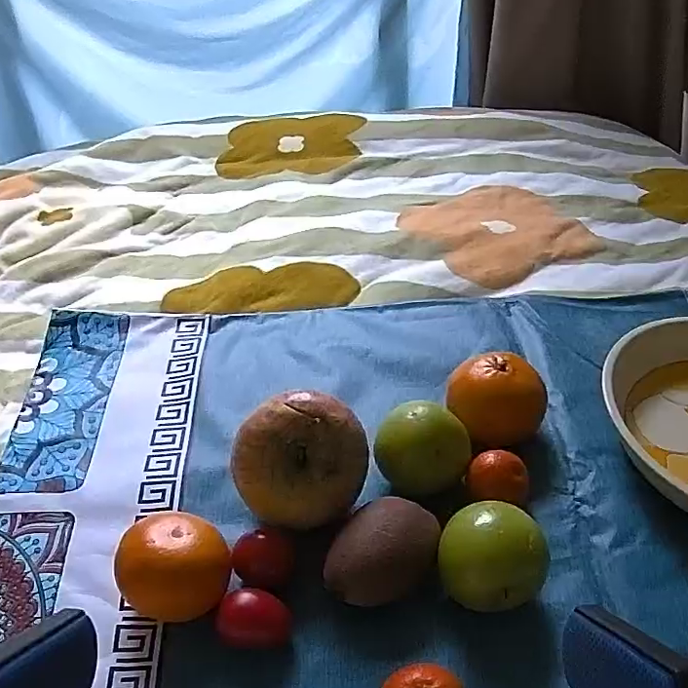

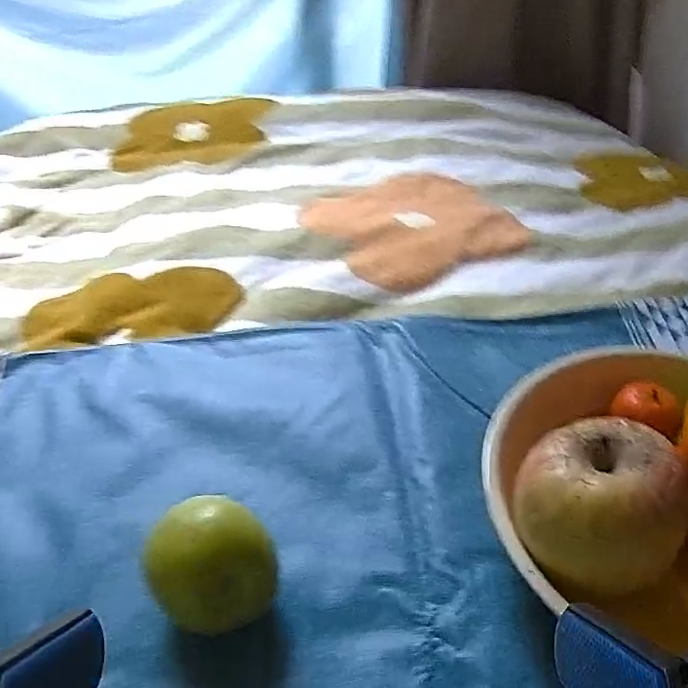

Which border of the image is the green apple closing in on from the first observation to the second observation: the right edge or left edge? left edge
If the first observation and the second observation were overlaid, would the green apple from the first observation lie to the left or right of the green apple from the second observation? right
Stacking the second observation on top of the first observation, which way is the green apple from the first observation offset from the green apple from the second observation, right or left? right
